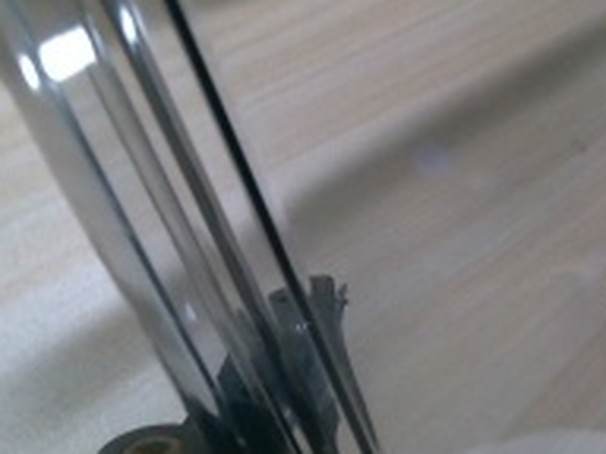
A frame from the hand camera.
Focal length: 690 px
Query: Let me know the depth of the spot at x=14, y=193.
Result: Roughly 0.147 meters.
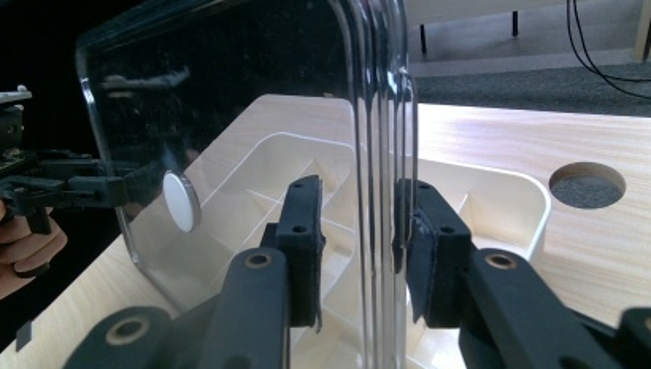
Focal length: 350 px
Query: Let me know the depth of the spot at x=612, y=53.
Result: Roughly 1.212 meters.
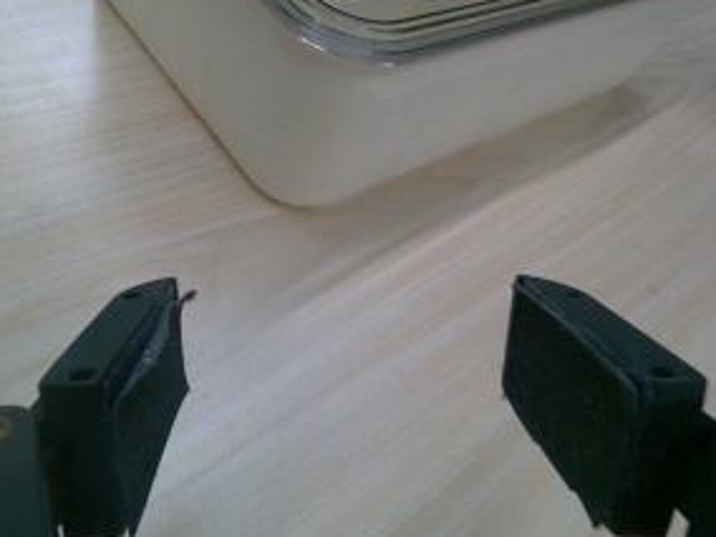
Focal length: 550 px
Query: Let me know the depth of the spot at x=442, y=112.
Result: Roughly 0.218 meters.
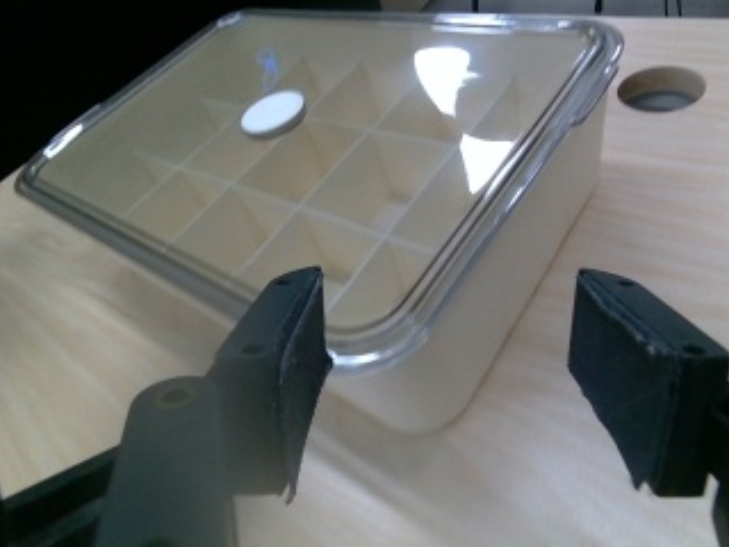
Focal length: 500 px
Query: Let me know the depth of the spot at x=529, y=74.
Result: Roughly 0.260 meters.
